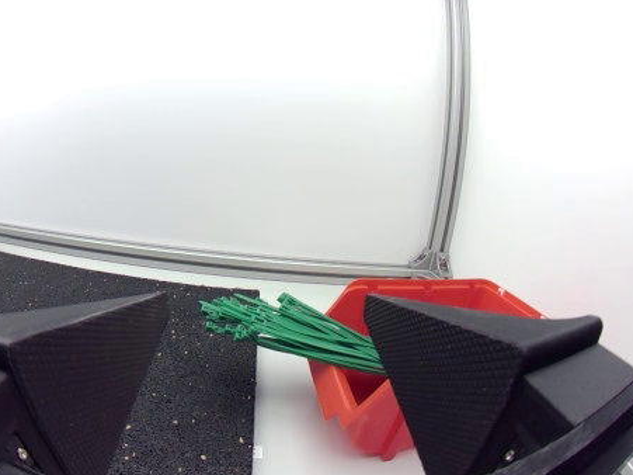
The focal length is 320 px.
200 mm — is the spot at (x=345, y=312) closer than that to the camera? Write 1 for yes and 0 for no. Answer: 0
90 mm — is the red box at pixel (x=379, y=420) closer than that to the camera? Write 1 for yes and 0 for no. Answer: 0
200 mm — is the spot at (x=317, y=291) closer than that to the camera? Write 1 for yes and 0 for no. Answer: 0
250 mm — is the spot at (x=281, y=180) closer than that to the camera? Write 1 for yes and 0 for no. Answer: 0
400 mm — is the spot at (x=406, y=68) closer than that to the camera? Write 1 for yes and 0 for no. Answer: 0
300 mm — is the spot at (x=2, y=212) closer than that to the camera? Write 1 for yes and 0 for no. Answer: 0
